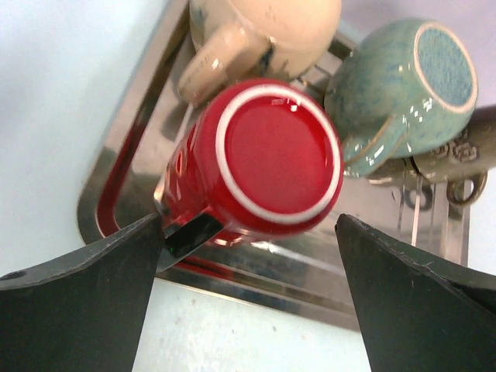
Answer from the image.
**In image coordinates, must the cream mug at column 274, row 39 move up or down to reach the red mug at column 257, row 164?**
down

**Is the teal mug at column 400, row 97 to the right or left of the gripper in the image?**
right

**Which horizontal direction does the red mug at column 257, row 164 take toward the teal mug at column 400, row 97 in this image, right or left?**
right

**When the cream mug at column 274, row 39 is moved to the teal mug at column 400, row 97, does it go right or left in the photo?**
right

**To be at the teal mug at column 400, row 97, must the red mug at column 257, row 164 go farther from the camera or closer to it?**
farther

**In the photo, compared with the teal mug at column 400, row 97, is the cream mug at column 274, row 39 down or up?**
up

**Is 0.22 meters of forward travel too little to carry the fingertips to the point where they line up with the cream mug at column 274, row 39?**
no

